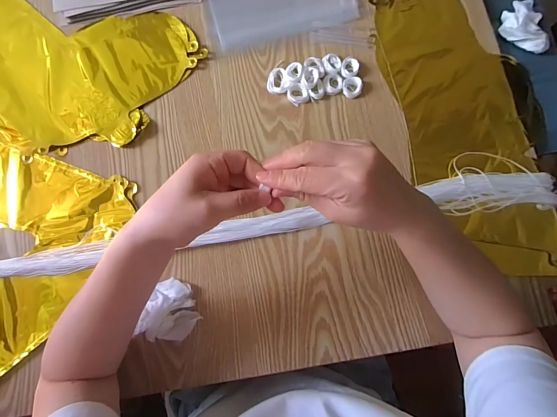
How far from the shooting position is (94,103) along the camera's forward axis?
427 mm

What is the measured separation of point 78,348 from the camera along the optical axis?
28.6 cm

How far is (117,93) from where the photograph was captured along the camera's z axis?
433 mm

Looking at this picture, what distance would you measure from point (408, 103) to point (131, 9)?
42.0 centimetres

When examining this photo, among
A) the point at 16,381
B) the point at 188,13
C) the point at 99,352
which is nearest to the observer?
the point at 99,352

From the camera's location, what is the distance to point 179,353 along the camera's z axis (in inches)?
15.11

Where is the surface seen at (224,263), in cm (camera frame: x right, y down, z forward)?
(-7.0, 7.1, 40.7)

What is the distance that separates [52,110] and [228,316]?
0.368 meters

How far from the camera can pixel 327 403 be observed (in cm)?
31.2

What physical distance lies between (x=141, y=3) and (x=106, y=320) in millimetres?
444

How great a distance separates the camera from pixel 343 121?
1.479 ft

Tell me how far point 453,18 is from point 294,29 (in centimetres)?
22.6

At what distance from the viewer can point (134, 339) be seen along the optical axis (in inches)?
15.05

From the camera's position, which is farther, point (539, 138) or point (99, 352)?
point (539, 138)

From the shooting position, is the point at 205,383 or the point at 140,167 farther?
the point at 140,167

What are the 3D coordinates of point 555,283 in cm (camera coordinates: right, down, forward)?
(34.2, 9.4, 43.9)

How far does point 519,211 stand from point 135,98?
0.526 meters

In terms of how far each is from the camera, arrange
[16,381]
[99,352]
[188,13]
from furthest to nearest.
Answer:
[188,13]
[16,381]
[99,352]

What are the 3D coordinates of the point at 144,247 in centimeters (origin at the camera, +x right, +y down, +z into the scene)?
(-10.9, 3.2, 25.2)

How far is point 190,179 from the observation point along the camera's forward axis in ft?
0.782

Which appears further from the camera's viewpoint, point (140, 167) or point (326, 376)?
point (326, 376)

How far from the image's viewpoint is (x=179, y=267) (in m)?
0.402

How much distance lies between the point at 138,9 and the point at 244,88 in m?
0.203
